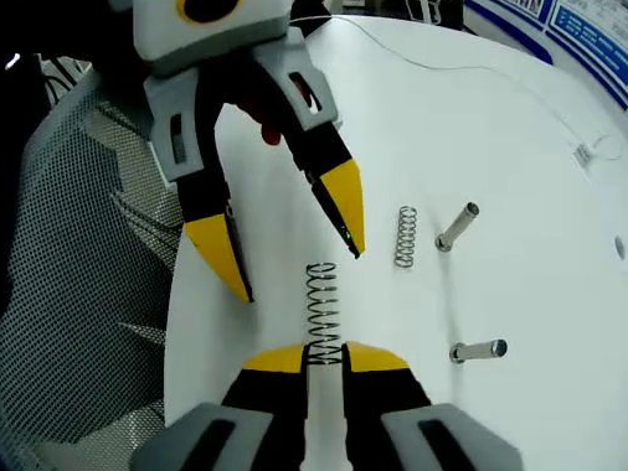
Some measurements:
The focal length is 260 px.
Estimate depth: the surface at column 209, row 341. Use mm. It's roughly 181 mm from the lens.
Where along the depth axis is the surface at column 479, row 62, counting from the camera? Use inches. Roughly 15.2 in from the viewpoint.
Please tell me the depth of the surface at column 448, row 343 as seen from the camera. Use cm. The surface at column 448, row 343 sits about 17.2 cm away.
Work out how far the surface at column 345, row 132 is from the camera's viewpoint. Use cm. About 27.4 cm from the camera.
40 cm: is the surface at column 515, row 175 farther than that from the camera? No
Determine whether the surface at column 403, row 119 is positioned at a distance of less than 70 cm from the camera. Yes
